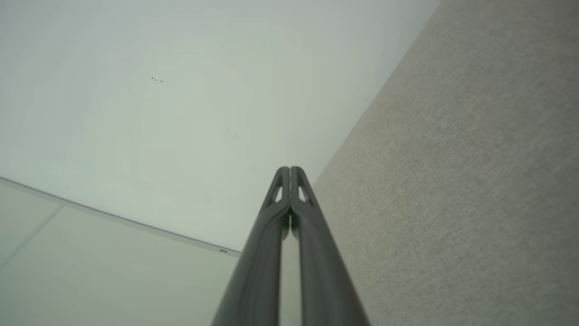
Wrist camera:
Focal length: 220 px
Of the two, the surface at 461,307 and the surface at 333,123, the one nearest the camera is the surface at 461,307.
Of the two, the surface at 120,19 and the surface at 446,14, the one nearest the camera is the surface at 446,14.
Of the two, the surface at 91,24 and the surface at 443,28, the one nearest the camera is the surface at 443,28.
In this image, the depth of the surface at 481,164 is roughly 17 centimeters.
